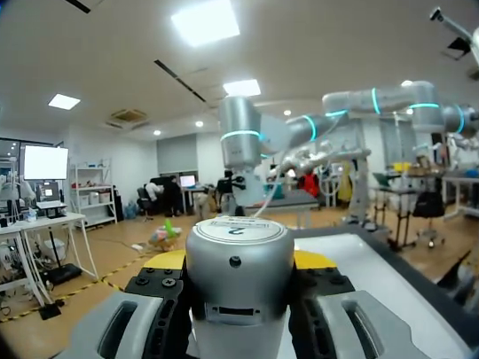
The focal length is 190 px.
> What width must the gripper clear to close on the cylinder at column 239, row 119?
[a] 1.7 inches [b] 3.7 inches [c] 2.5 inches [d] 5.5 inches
b
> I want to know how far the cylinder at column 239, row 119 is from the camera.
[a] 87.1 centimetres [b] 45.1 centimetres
b
